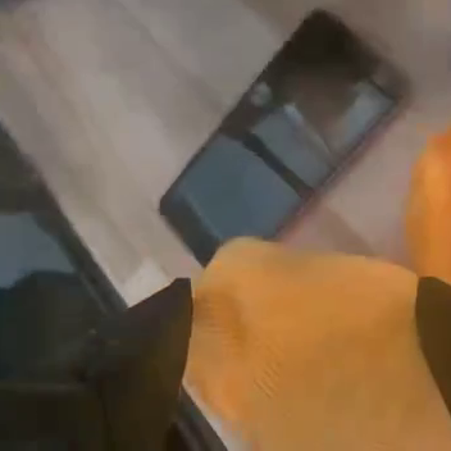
<question>Give an estimate of the overall length of the dark phone. Measure in centimeters.</question>
<answer>15 centimetres</answer>
<question>What's the depth to the dark phone in centimeters?</question>
<answer>23 centimetres</answer>
